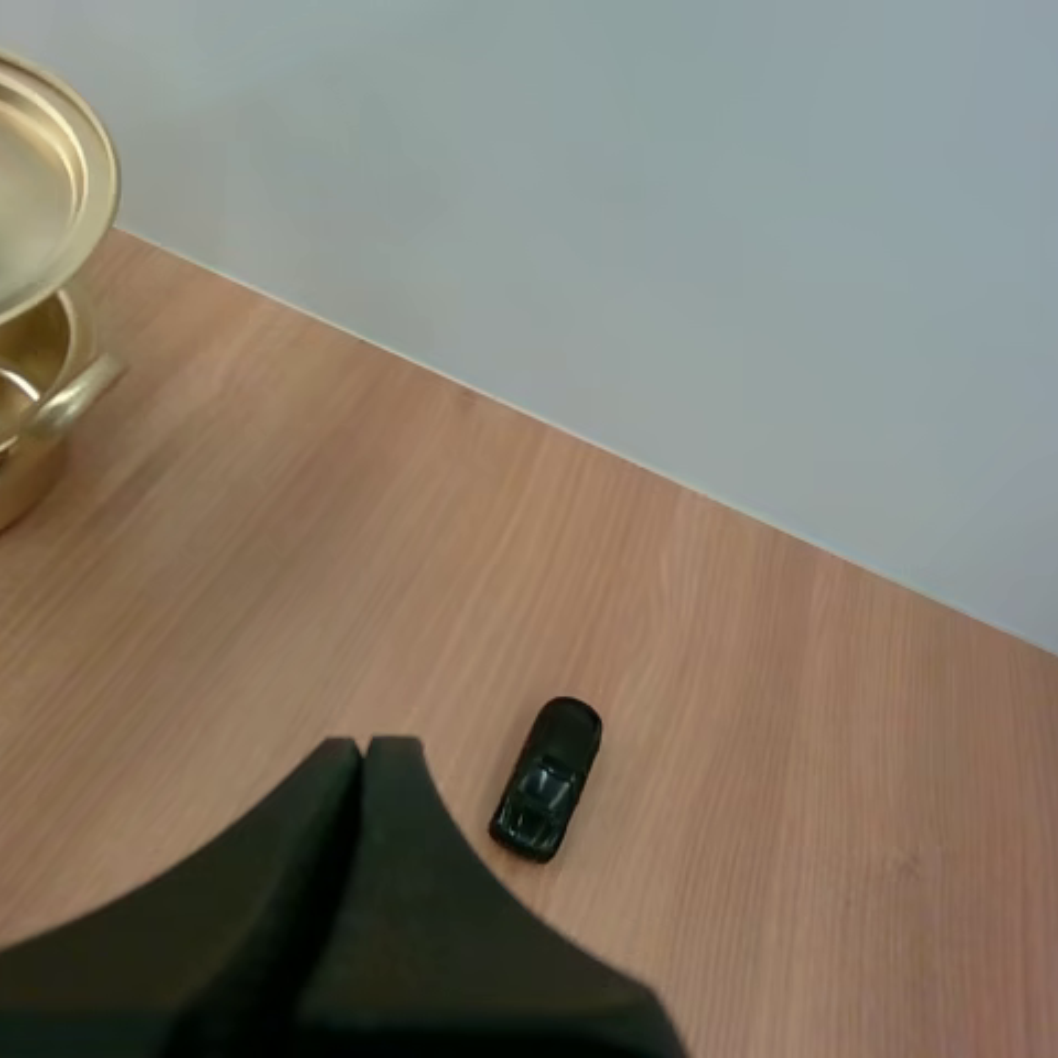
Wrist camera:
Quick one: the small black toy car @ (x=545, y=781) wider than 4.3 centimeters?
Nope.
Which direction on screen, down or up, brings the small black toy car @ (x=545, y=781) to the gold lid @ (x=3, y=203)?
Up.
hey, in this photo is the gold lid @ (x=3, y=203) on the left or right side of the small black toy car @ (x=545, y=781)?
Left.
